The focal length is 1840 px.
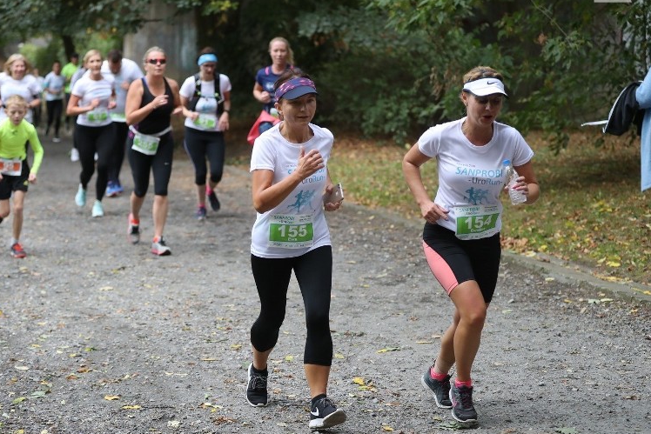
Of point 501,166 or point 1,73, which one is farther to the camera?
point 1,73

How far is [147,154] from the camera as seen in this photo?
18.7 meters

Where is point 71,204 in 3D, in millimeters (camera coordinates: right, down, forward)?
(-3498, -168, 25293)

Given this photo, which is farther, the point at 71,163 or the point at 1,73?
the point at 71,163

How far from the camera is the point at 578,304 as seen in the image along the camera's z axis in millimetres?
14196

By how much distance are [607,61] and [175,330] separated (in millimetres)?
10500

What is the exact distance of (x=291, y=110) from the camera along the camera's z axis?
9311 mm

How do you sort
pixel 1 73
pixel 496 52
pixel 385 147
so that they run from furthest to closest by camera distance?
pixel 385 147 → pixel 1 73 → pixel 496 52

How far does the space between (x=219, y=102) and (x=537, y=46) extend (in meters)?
4.97

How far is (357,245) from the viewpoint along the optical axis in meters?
19.4

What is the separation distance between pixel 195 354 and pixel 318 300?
299 centimetres

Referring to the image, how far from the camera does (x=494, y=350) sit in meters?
12.1

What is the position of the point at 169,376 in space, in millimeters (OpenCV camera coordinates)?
(-964, 983, 11325)

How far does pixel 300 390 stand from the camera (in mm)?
10727

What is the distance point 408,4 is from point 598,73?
8.01 feet

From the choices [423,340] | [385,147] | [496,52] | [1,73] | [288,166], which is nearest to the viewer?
[288,166]

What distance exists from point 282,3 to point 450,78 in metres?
11.6

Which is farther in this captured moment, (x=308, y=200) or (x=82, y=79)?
(x=82, y=79)

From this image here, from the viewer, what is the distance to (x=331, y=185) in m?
9.64

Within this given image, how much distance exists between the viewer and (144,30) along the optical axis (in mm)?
52307

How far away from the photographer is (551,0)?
23.0 meters

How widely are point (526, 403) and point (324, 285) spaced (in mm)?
1383

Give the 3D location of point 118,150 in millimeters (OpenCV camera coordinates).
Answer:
(-2678, -857, 23773)
